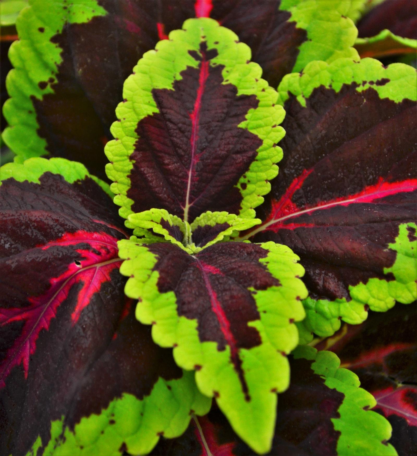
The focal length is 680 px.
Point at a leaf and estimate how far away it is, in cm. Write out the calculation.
Position in the image: (224, 320)
Opposite edges: (133, 236), (271, 437)
Size in pixels = √((271 − 133)² + (437 − 236)²) = 244 px
Real size ≈ 6.6 cm
Distance from the camera = focal length × real size / size in pixels = 680 × 6.6 / 244 = 18.4 cm
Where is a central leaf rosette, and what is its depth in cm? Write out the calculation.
Position in the image: (201, 213)
Opposite edges: (176, 31), (255, 449)
Size in pixels = √((255 − 176)² + (449 − 31)²) = 425 px
Real size ≈ 13.7 cm
Distance from the camera = focal length × real size / size in pixels = 680 × 13.7 / 425 = 21.9 cm
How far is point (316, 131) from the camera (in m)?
0.23
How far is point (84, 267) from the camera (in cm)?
20.8
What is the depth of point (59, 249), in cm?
20.7
